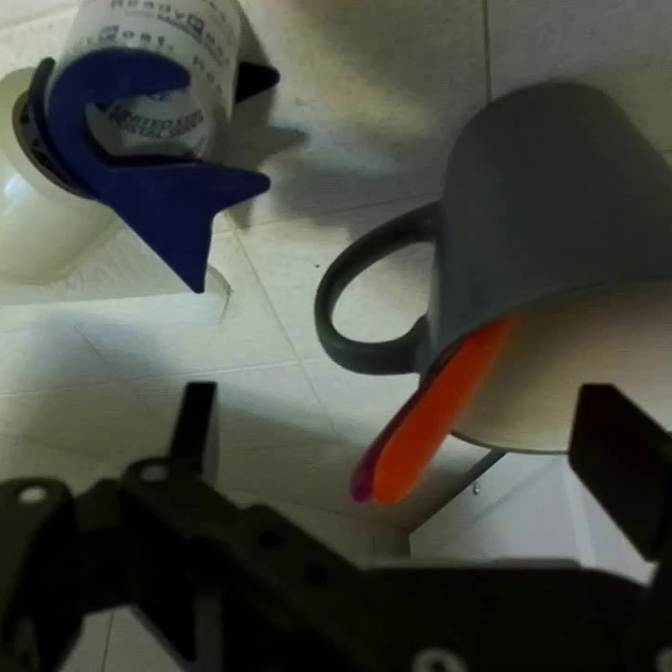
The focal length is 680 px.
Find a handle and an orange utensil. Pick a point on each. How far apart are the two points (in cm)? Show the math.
Handle: at (385, 357), depth ~ 21.6 cm
Orange utensil: at (431, 412), depth ~ 17.1 cm
Offset in the image plane ~ 1.3 cm
Depth offset = 21.6 - 17.1 = 4.5 cm
Straight-line distance = sqrt(offset in the image plane**2 + depth offset**2) = sqrt(1.3**2 + 4.5**2) = 4.7 cm
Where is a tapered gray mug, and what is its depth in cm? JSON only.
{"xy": [584, 248], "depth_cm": 17.0}
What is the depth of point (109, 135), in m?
0.201
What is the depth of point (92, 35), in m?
0.176
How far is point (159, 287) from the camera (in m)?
0.289
